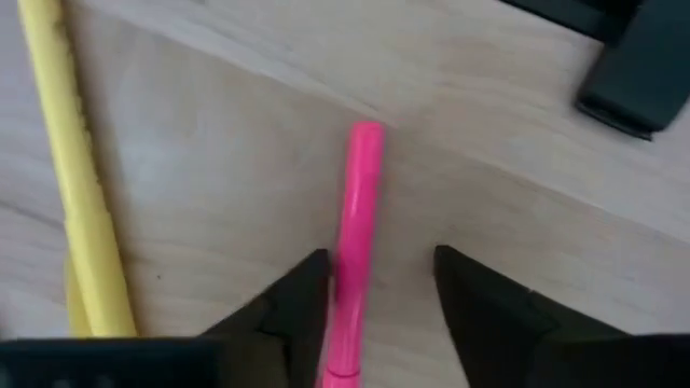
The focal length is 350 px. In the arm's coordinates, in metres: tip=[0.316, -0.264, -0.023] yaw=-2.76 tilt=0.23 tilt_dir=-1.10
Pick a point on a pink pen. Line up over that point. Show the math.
Pink pen: pixel (358, 217)
Going straight down, the gripper lands at: (380, 258)
Gap right in the picture ≈ -0.007 m
Gap up in the picture ≈ 0.017 m
Picture right, in the arm's axes = (cos(yaw), sin(yaw)) = (cos(-2.76), sin(-2.76)) = (-0.928, -0.372)
Picture up, in the arm's axes = (-sin(yaw), cos(yaw)) = (0.372, -0.928)
Move = gap right × picture right + gap up × picture up = -0.007 × (-0.928, -0.372) + 0.017 × (0.372, -0.928) = (0.013, -0.013) m
New position = tip + move = (0.316, -0.264) + (0.013, -0.013) = (0.329, -0.277) m
Length of the move = √(0.013² + (-0.013)²) = 0.018 m
Lined up already (within 0.02 m)? 0.018 < 0.02, so yes
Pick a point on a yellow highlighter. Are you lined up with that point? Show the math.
Yellow highlighter: pixel (76, 183)
Going straight down, the gripper lands at: (380, 258)
Gap right in the picture ≈ -0.077 m
Gap up in the picture ≈ 0.026 m
Picture right, in the arm's axes = (cos(yaw), sin(yaw)) = (cos(-2.76), sin(-2.76)) = (-0.928, -0.372)
Picture up, in the arm's axes = (-sin(yaw), cos(yaw)) = (0.372, -0.928)
Move = gap right × picture right + gap up × picture up = -0.077 × (-0.928, -0.372) + 0.026 × (0.372, -0.928) = (0.081, 0.005) m
New position = tip + move = (0.316, -0.264) + (0.081, 0.005) = (0.397, -0.259) m
Length of the move = √(0.081² + 0.005²) = 0.081 m
Lined up (within 0.02 m)? 0.081 ≥ 0.02, so no
